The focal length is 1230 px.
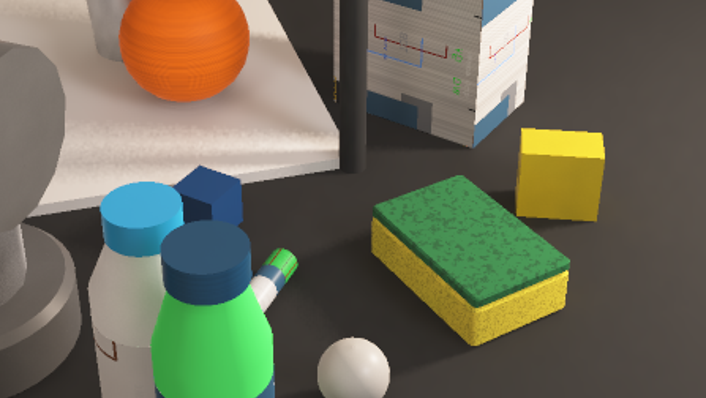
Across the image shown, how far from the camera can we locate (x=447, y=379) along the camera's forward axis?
55.3 centimetres

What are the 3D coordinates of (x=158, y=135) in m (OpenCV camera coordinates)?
(-0.112, -0.037, 0.707)

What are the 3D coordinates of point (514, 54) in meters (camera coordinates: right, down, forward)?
(0.094, -0.084, 0.716)

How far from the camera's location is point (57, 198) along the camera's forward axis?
2.144 ft

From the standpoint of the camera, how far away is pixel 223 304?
0.409 m

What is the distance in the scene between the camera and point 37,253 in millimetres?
568

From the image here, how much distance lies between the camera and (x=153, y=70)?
2.294 ft

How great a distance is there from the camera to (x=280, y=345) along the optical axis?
571mm

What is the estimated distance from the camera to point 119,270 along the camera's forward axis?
452 millimetres

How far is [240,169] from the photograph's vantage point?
0.678 meters

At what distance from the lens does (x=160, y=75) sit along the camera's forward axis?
700 millimetres
